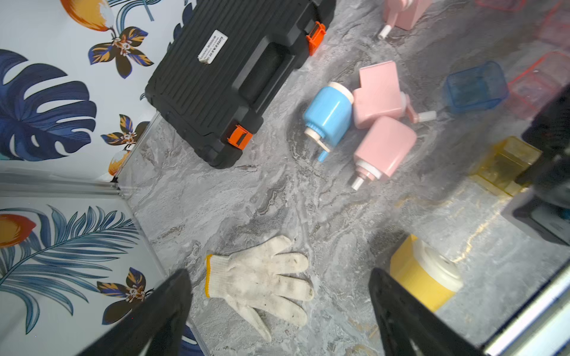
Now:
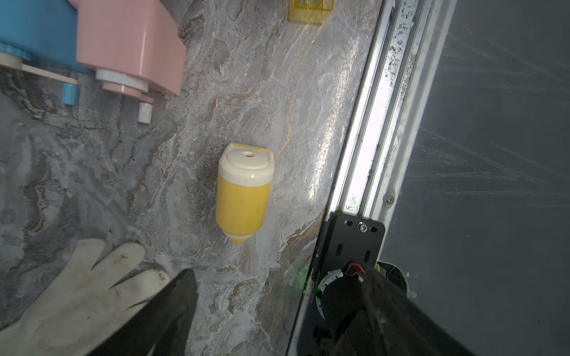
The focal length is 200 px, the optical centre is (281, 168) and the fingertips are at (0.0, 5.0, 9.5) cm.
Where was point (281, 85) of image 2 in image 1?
[475, 210]
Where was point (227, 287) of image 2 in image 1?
[349, 339]
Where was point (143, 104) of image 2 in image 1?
[359, 179]
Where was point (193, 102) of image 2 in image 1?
[389, 189]
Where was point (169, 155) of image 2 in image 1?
[355, 215]
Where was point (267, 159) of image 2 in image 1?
[458, 272]
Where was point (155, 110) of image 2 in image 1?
[362, 184]
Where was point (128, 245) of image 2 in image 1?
[301, 256]
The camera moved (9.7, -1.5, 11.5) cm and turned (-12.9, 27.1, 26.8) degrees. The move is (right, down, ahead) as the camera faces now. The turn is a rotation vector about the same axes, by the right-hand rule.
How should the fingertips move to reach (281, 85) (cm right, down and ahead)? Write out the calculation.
Match in image 1: (475, 210)
Lens distortion: small
Corrected for the turn = (475, 210) rotated by (12.9, -27.1, -26.8) degrees = (336, 109)
Disparity in x = 336 - 281 = 55 px
Pixels from centre = 336 - 281 = 55 px
Depth = (focal length * move right - pixels from centre * move ahead) / disparity = (200 * 9.7 - 55 * 11.5) / 55 = (1940 - 632.5) / 55 = 1307.5 / 55 = 23.8 cm
Right of the camera: about 0.1 cm
Down from the camera: about -9.2 cm
Offset = (right, down, depth) - fingertips = (0.1, -9.2, 23.8) - (0.0, 5.0, 9.5) = (0.1, -14.2, 14.3) cm
If I closed now, would that point be between the fingertips? no
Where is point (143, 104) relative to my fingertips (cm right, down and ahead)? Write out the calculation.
Match in image 1: (359, 179)
Lens distortion: small
Corrected for the turn = (359, 179) rotated by (12.9, -27.1, -26.8) degrees = (251, 121)
Disparity in x = 251 - 143 = 108 px
Pixels from centre = 251 - 281 = -30 px
Depth = (focal length * move right - pixels from centre * move ahead) / disparity = (200 * 9.7 - (-30) * 11.5) / 108 = (1940 - (-345)) / 108 = 2285 / 108 = 21.2 cm
Right of the camera: about -14.6 cm
Down from the camera: about -6.3 cm
Offset = (right, down, depth) - fingertips = (-14.6, -6.3, 21.2) - (0.0, 5.0, 9.5) = (-14.6, -11.3, 11.7) cm
If I closed now, would that point be between the fingertips? no
